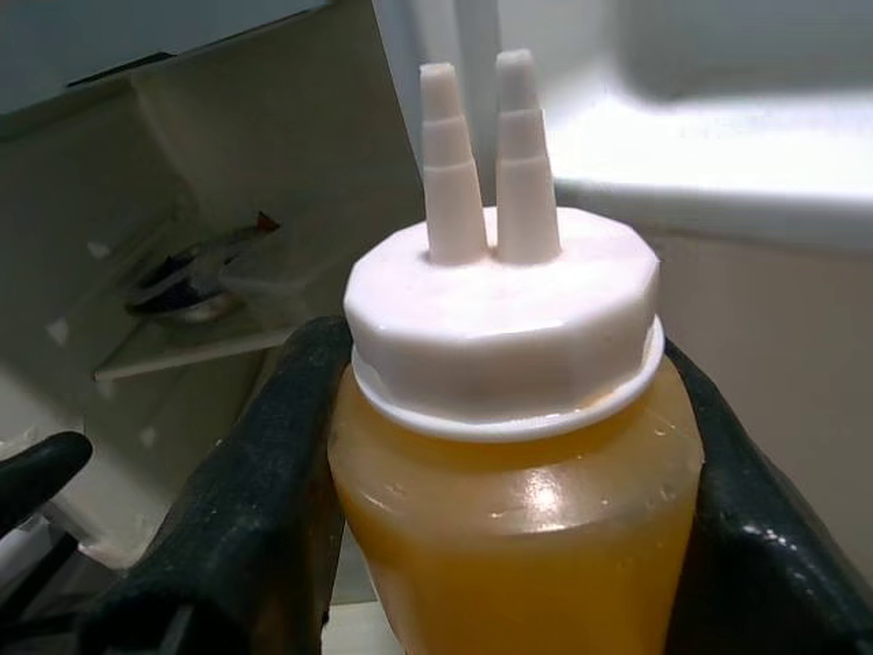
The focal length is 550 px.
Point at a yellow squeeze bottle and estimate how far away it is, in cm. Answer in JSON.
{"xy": [516, 456], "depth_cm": 5.7}
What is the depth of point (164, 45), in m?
0.31
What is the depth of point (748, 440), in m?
0.06
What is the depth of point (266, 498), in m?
0.05
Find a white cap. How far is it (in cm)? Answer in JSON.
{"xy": [501, 328], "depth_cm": 5.3}
